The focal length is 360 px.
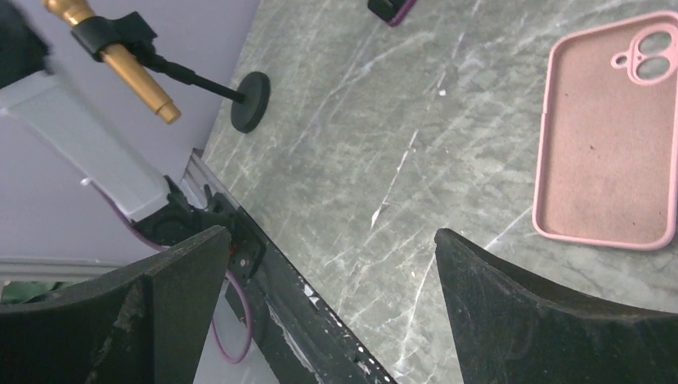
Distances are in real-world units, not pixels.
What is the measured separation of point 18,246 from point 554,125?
2.856 feet

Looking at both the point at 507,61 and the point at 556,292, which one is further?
the point at 507,61

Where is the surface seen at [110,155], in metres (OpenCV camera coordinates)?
(-0.260, -0.042, 0.404)

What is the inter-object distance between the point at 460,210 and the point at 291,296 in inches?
9.67

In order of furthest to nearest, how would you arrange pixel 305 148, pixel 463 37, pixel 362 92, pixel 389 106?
1. pixel 305 148
2. pixel 362 92
3. pixel 389 106
4. pixel 463 37

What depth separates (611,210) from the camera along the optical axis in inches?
8.89

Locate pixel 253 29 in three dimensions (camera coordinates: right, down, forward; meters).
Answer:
(-0.168, -0.318, 0.693)

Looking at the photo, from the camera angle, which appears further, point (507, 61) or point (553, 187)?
point (507, 61)

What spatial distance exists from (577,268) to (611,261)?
19 mm

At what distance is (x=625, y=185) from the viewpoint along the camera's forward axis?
0.732ft

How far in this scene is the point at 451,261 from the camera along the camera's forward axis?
0.406 feet

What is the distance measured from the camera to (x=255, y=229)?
0.536 metres

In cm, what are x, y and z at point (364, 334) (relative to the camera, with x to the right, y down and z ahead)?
(2.5, 14.2, 35.3)

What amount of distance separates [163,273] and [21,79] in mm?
354

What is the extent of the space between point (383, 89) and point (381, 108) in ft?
0.074

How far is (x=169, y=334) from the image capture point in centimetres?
10.0

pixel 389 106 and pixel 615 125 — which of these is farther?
pixel 389 106

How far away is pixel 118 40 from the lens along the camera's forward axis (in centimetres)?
47.2

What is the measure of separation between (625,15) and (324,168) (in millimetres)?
316

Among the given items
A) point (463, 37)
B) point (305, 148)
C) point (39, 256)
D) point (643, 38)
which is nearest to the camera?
point (643, 38)

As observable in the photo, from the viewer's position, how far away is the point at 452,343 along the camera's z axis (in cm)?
28.7

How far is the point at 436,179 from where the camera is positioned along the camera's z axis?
0.327m

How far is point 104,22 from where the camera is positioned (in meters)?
0.465
